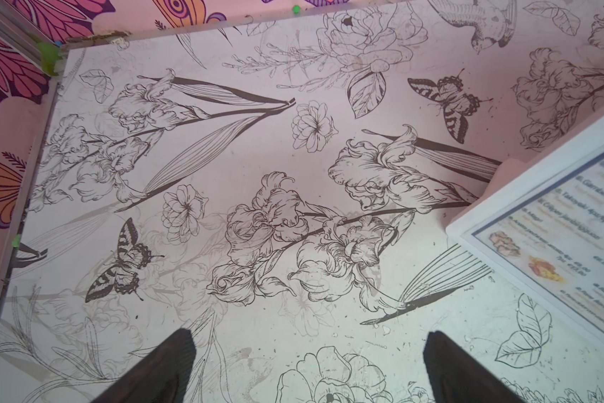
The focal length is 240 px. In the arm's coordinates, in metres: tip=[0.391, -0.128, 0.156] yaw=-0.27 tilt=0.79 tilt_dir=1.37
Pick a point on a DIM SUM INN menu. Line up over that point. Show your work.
DIM SUM INN menu: at (581, 237)
Where the gripper would land: (320, 313)
Offset right in the picture ≈ 0.185 m
Offset up in the picture ≈ 0.052 m
Picture right, in the arm's axes = (cos(yaw), sin(yaw)) = (cos(-0.27), sin(-0.27)) = (0.964, -0.267)
Picture up, in the arm's axes = (-sin(yaw), cos(yaw)) = (0.267, 0.964)
Move = offset right × picture right + offset up × picture up = 0.185 × (0.964, -0.267) + 0.052 × (0.267, 0.964) = (0.192, 0.001) m
New position = tip + move = (0.391, -0.128) + (0.192, 0.001) = (0.583, -0.127) m
Length of the move = √(0.192² + 0.001²) = 0.192 m
Lined up already (within 0.02 m)? 0.192 ≥ 0.02, so no
